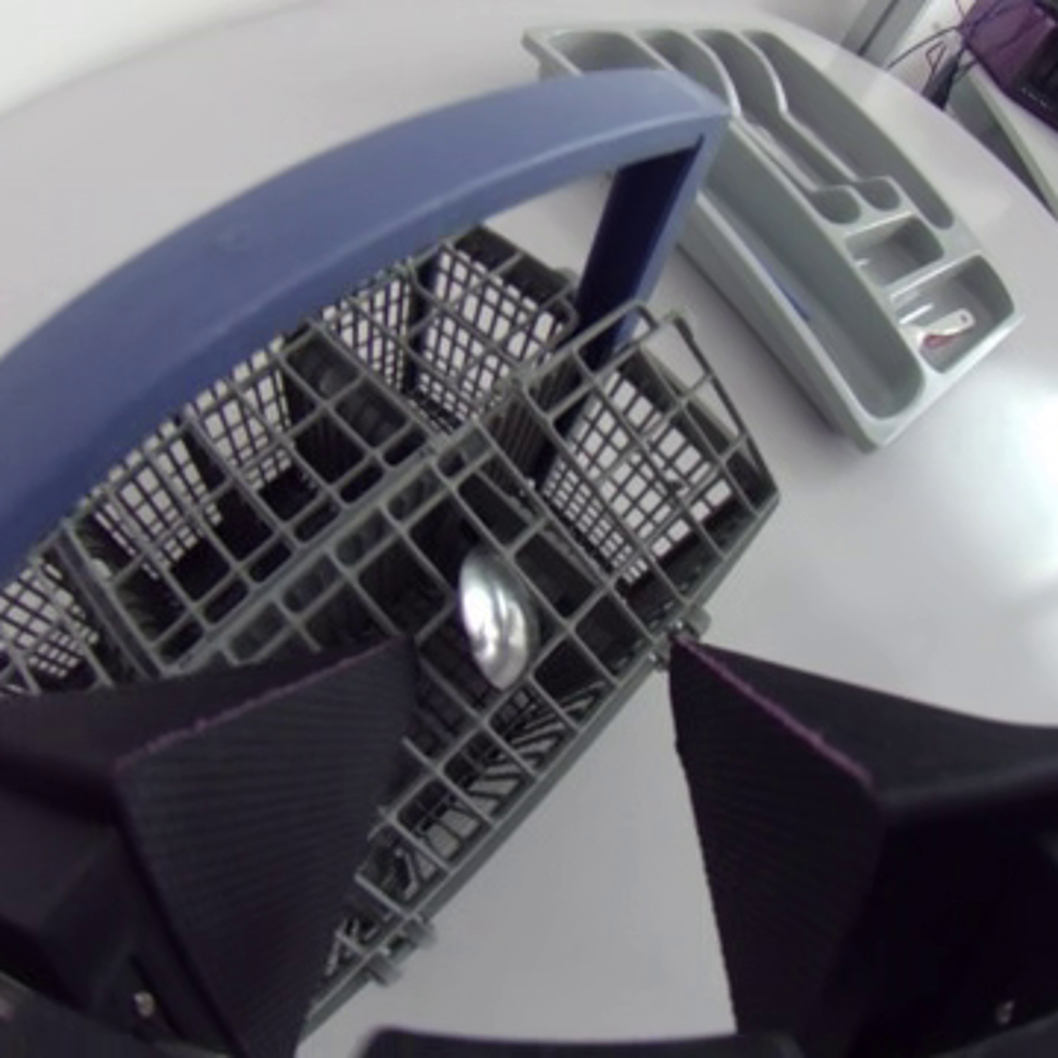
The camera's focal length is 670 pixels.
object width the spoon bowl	0.7 inches.
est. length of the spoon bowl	1.2 inches.
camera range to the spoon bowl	5.5 inches.
